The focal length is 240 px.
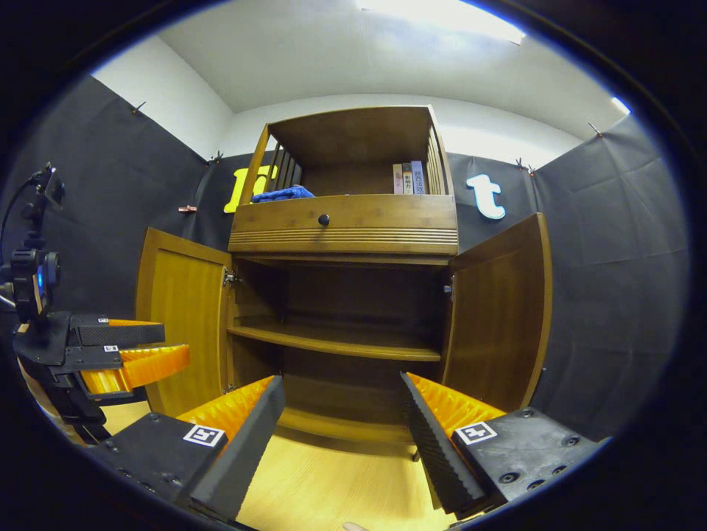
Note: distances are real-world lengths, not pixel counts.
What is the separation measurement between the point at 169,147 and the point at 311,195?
3.520ft

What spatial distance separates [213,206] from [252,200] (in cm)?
65.0

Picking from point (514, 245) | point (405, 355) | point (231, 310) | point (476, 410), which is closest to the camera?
point (476, 410)

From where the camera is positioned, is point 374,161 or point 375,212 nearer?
point 375,212

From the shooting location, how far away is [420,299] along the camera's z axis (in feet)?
2.656

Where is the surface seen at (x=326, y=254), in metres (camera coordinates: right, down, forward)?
(-0.059, -0.029, 0.517)

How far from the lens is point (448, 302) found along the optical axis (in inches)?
17.45

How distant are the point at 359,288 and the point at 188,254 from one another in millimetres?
589

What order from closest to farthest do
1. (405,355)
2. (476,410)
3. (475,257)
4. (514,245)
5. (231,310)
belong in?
(476,410) < (514,245) < (475,257) < (405,355) < (231,310)

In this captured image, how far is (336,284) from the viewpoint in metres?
0.873

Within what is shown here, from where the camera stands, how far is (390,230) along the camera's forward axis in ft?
1.611

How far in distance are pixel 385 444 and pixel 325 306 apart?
0.583 meters

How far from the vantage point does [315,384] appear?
834 mm

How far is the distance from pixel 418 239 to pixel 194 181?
4.446 feet

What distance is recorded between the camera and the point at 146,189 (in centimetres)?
76.1

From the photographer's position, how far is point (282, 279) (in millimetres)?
853

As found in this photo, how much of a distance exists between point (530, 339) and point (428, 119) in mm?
807

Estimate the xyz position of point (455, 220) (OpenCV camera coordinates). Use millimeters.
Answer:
(219, -110, 463)

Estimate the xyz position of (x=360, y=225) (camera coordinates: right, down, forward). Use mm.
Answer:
(16, -100, 510)

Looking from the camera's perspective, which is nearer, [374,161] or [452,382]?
[452,382]

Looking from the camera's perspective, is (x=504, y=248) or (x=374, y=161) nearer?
(x=504, y=248)

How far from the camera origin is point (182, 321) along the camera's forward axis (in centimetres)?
41.1

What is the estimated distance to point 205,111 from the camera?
4.101 feet
